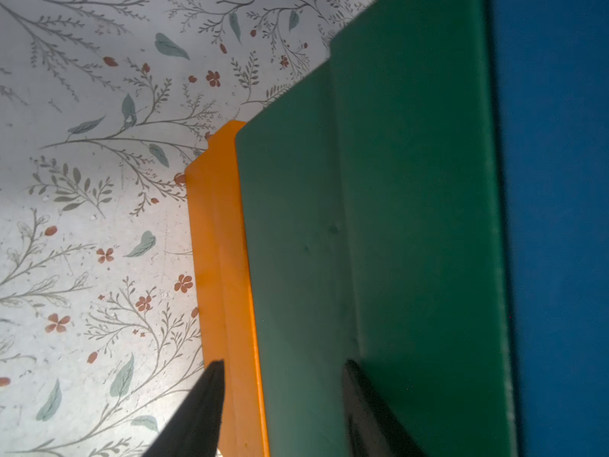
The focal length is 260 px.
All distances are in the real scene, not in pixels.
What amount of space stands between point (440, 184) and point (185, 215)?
22.8cm

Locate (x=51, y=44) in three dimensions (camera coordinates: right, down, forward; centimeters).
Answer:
(-19.4, -13.2, 17.7)

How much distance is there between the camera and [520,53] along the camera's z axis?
2.11 inches

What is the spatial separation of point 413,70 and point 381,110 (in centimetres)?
1.1

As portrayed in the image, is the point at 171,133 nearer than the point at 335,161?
No

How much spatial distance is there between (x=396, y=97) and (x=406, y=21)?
0.016m

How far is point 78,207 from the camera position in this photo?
18.4 centimetres

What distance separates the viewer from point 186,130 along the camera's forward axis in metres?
0.242

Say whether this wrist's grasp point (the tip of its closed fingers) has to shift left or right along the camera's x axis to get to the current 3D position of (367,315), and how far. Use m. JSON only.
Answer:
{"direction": "right", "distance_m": 0.029}

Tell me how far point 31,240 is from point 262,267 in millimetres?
178

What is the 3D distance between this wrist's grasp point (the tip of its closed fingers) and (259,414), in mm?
81

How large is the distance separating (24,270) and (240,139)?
0.593 feet

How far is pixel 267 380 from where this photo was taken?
14.3 cm

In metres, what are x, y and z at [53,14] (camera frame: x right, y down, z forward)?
(-0.193, -0.155, 0.178)

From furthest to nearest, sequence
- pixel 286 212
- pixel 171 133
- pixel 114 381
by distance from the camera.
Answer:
pixel 171 133 > pixel 114 381 > pixel 286 212

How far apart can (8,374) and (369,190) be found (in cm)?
25.6

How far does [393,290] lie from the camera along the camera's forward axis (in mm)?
77

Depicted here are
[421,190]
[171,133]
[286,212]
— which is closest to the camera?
[421,190]

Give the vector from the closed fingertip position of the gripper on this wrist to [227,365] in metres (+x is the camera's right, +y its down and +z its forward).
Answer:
(-0.050, 0.047, 0.094)

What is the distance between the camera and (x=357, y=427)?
0.080 m

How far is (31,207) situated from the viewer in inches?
6.56

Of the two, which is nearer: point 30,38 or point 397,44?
point 397,44

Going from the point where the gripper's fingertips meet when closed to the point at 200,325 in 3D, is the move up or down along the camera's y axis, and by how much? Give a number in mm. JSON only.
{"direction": "down", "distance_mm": 38}

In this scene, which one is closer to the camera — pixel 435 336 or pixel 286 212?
pixel 435 336

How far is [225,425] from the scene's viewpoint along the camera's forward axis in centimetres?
20.3

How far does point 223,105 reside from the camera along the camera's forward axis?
0.882 feet

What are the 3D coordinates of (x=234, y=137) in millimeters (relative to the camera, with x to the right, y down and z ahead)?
(-41, -49, 145)
